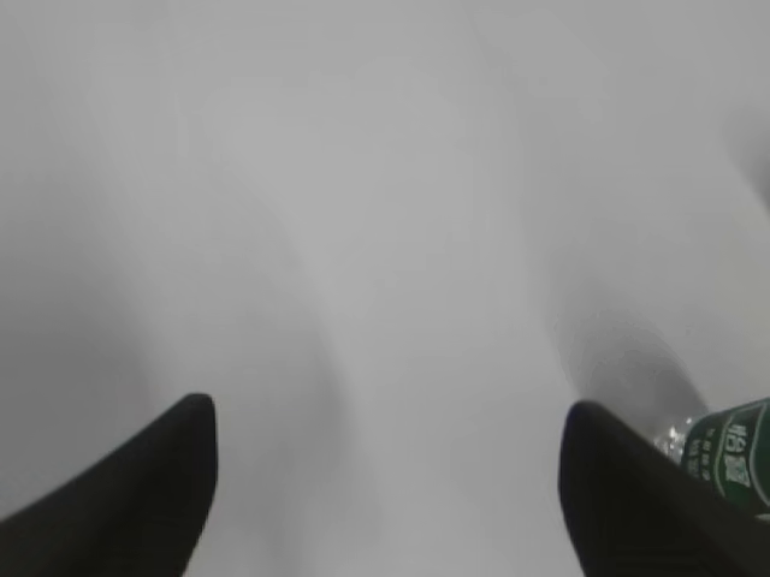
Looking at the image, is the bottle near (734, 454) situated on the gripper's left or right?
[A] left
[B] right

[B]

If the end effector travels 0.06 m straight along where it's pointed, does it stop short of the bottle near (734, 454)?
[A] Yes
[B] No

[A]

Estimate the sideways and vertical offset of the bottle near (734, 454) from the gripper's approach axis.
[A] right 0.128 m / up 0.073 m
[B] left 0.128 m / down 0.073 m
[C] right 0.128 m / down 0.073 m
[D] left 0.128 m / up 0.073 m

[C]

